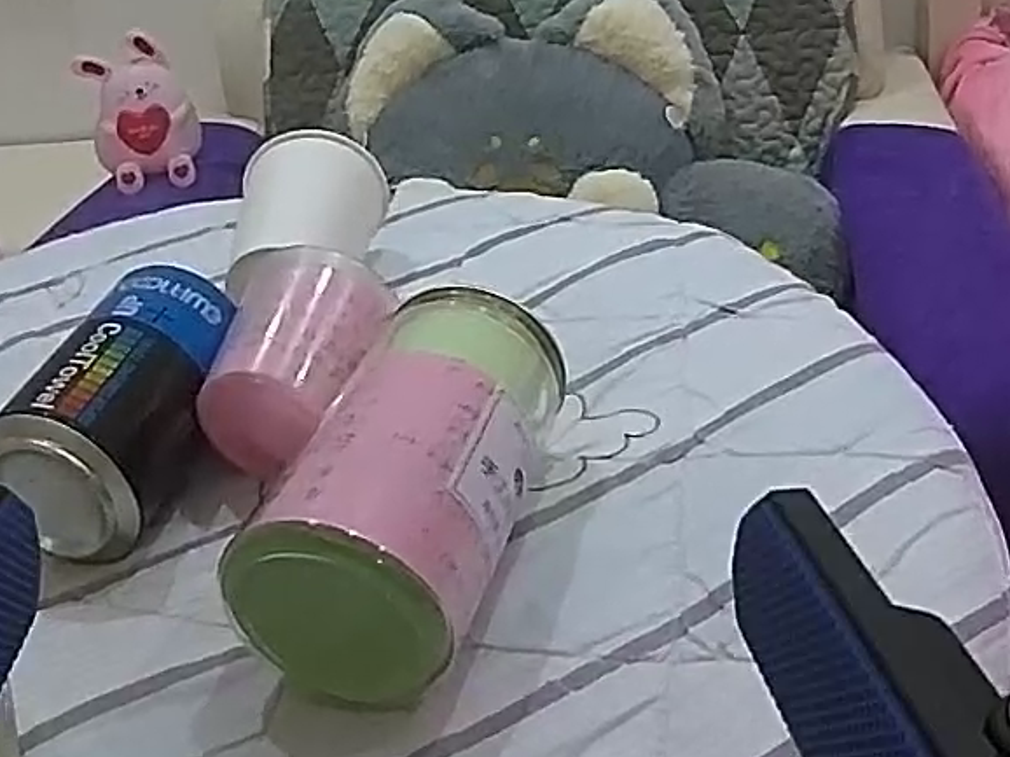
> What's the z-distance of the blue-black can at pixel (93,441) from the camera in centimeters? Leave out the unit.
32.5
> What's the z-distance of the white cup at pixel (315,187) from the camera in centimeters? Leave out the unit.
48.2
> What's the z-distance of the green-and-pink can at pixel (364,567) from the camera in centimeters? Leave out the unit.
24.8
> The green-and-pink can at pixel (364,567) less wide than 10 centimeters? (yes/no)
Yes.
